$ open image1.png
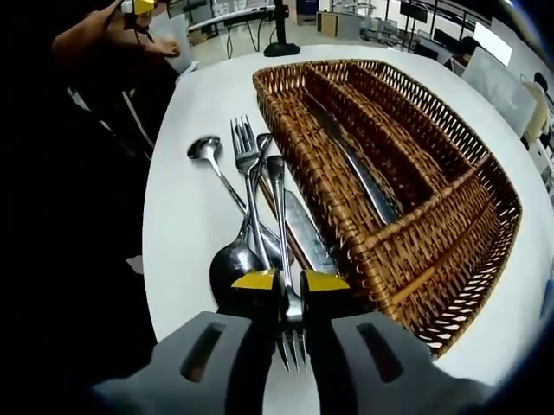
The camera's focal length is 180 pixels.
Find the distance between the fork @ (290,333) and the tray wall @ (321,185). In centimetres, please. About 10 centimetres
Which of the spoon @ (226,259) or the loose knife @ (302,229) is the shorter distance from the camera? The spoon
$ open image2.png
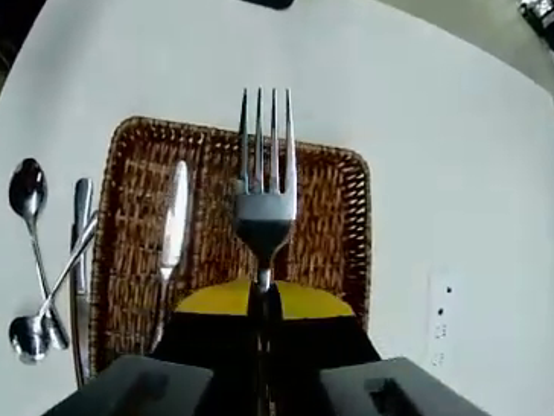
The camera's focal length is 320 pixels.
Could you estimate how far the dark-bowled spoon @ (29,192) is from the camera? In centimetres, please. About 25 centimetres
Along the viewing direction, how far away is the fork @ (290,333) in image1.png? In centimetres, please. About 10 centimetres
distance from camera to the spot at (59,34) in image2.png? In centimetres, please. About 29 centimetres
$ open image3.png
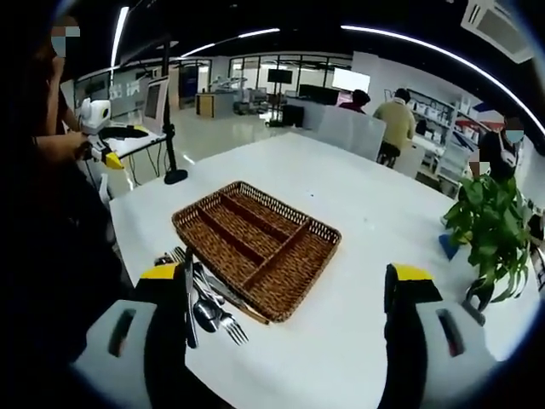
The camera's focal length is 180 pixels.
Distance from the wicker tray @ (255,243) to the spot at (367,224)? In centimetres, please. About 34 centimetres
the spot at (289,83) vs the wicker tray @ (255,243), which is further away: The spot at (289,83)
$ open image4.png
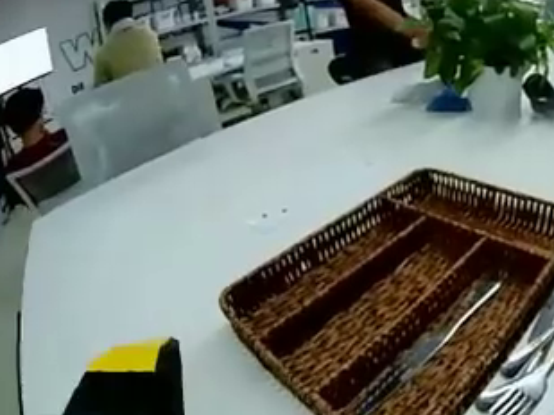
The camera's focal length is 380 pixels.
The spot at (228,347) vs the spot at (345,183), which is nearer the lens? The spot at (228,347)
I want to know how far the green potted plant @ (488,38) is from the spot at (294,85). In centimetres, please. About 247 centimetres
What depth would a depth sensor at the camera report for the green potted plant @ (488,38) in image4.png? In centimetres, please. About 62 centimetres
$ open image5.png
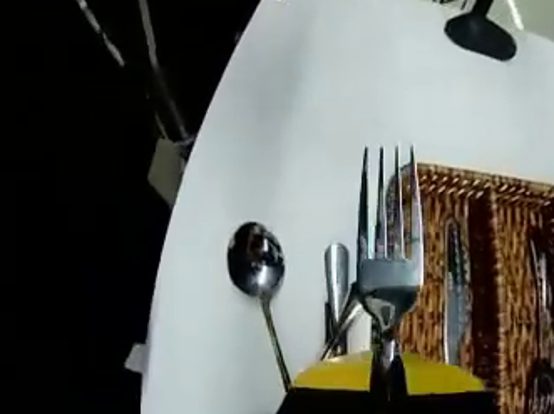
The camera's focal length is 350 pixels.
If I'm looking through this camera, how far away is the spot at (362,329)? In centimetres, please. About 26 centimetres
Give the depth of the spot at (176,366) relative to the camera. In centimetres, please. About 26 centimetres
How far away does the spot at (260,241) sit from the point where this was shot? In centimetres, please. About 28 centimetres
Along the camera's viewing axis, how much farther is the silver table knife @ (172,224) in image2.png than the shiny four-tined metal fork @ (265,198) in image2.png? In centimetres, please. About 16 centimetres
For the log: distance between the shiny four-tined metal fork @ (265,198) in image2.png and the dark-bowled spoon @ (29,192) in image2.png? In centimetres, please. About 27 centimetres
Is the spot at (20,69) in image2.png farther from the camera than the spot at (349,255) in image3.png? No
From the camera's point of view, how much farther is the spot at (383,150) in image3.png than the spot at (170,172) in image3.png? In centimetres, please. About 140 centimetres
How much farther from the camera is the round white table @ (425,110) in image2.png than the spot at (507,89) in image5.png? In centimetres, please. 9 centimetres
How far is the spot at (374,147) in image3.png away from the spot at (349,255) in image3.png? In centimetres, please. About 84 centimetres
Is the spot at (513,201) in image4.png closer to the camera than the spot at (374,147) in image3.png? Yes
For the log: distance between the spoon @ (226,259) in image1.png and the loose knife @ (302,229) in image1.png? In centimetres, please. About 7 centimetres
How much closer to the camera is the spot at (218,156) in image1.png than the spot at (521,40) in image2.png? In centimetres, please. 205 centimetres
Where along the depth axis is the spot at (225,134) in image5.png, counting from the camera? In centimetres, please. About 34 centimetres
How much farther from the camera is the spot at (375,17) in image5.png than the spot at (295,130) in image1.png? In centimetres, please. 26 centimetres
